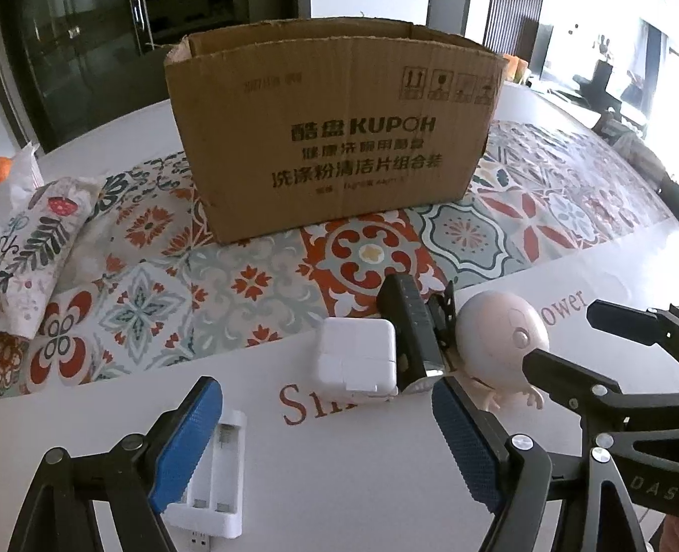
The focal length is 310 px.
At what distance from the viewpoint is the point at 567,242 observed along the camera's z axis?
261 millimetres

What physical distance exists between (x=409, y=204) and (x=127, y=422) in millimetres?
276

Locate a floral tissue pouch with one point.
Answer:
(25,253)

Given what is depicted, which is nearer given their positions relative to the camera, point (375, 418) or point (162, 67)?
point (375, 418)

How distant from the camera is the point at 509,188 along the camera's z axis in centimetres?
30.6

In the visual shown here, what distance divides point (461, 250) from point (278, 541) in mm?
244

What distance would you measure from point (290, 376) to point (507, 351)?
0.425ft

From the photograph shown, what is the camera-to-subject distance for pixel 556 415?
0.519 ft

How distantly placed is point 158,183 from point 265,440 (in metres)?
0.294

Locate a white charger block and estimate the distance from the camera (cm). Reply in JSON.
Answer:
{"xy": [356, 359], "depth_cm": 15.4}

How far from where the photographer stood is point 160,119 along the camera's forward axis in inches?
16.48

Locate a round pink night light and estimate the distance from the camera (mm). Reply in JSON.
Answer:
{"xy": [503, 354], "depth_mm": 155}

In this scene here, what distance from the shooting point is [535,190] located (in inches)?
12.26

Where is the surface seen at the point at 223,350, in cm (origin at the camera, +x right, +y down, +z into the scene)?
(-7.4, 4.7, 18.3)

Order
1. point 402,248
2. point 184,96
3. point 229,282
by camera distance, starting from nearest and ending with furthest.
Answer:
1. point 184,96
2. point 229,282
3. point 402,248

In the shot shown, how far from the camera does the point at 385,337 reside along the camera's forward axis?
0.528ft

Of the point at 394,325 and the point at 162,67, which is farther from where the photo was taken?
the point at 162,67

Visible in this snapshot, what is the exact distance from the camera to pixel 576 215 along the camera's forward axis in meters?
0.294

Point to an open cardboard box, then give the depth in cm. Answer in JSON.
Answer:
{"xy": [335, 143], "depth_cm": 18.9}

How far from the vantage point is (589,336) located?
0.195 metres

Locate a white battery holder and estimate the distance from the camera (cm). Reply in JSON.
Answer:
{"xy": [215, 479], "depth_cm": 12.9}

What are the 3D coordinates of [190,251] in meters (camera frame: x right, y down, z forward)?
(-0.122, -0.021, 0.232)
